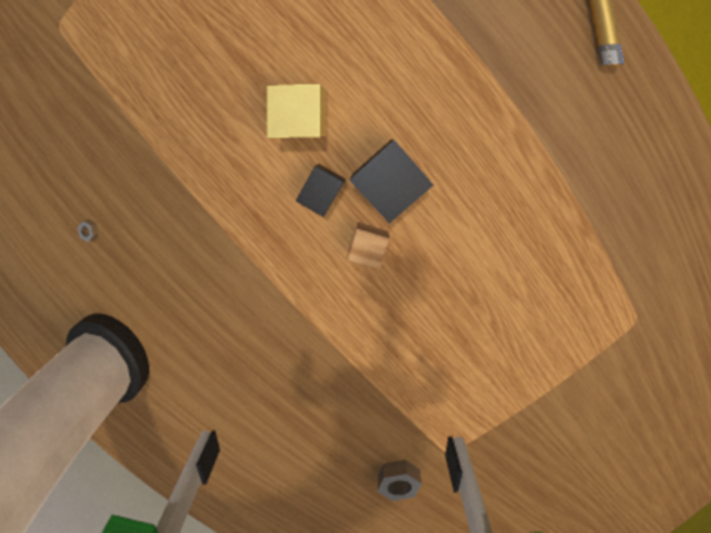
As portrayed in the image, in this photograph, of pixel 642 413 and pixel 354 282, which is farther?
pixel 642 413

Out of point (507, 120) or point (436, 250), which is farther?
point (436, 250)

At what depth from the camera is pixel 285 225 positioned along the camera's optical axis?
294mm

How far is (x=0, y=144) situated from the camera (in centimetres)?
27.8

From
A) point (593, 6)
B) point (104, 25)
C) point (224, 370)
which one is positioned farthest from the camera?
point (224, 370)

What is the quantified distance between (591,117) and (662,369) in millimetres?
268

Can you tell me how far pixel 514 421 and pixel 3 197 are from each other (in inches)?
21.57

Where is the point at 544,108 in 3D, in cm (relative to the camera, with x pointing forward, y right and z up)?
(25.8, 13.6, 11.4)

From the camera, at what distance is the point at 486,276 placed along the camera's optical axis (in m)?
0.300

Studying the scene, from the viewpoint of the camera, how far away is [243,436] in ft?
1.205

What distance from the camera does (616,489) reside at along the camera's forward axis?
15.30 inches

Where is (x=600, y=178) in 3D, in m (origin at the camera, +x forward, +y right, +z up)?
(0.272, 0.190, 0.068)

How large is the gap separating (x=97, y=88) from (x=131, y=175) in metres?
0.082

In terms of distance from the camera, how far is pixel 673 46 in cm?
86.7

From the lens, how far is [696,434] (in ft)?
1.182

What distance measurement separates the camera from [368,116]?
0.872 feet

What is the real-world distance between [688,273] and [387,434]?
32.5 centimetres
